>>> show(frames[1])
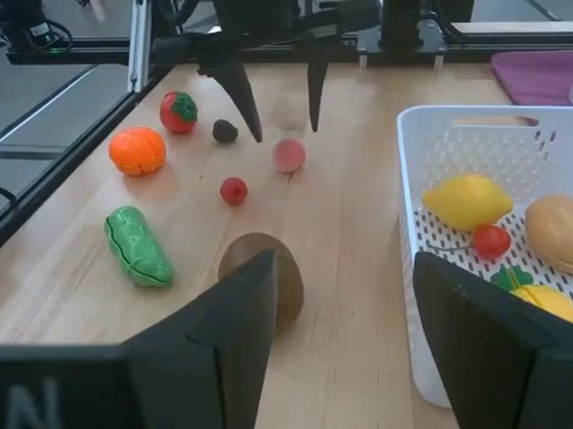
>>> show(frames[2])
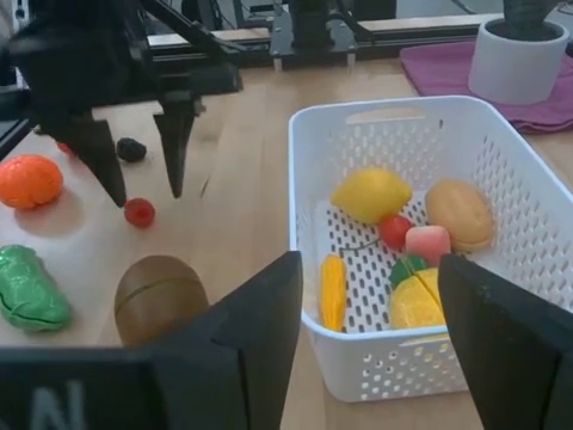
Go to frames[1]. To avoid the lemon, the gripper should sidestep left.
